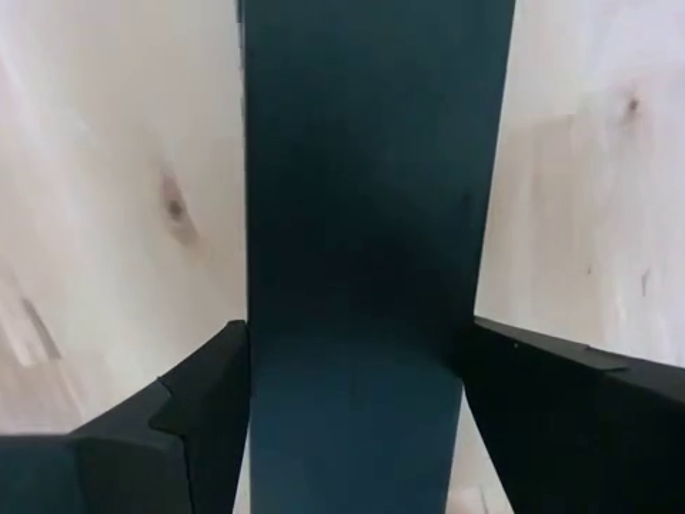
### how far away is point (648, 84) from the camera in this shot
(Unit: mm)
Estimated at 151 millimetres.

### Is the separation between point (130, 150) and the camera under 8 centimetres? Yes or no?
No

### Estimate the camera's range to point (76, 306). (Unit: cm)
Looks like 16.9 centimetres.

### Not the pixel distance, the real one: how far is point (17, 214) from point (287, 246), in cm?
roughly 12.4 centimetres

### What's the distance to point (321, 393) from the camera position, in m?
0.105 metres or so.

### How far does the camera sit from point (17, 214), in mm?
The depth is 158 millimetres.

